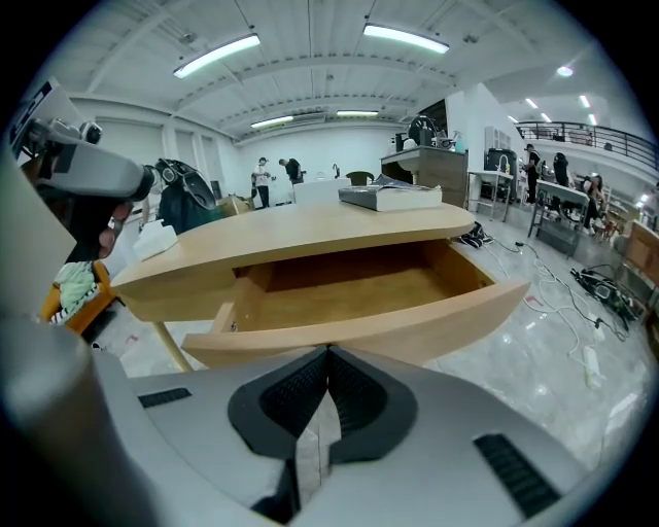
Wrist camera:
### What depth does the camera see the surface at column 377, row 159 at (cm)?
451 cm

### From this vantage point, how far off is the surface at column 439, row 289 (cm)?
22 cm

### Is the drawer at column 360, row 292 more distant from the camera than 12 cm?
yes

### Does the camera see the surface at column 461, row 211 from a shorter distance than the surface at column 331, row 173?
yes

